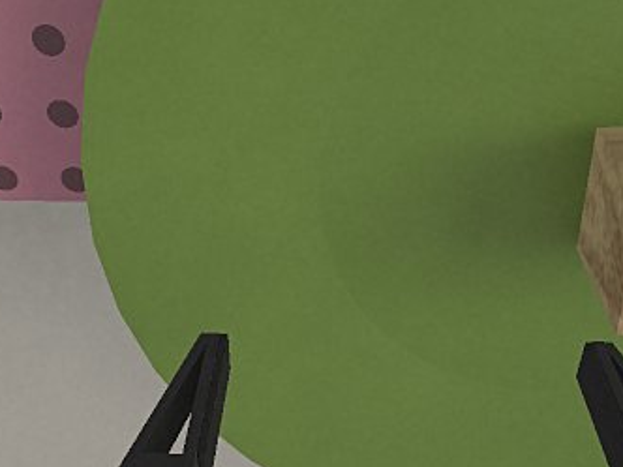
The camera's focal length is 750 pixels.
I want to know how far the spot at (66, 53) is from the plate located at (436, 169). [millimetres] Looks like 95 mm.
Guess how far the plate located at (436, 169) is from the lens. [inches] Depth: 7.6 in.
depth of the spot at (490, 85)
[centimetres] The depth is 17.9 cm.
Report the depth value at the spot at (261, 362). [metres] Looks like 0.219 m.
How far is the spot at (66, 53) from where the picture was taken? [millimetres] Roughly 181 mm from the viewpoint.
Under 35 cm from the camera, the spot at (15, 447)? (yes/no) Yes
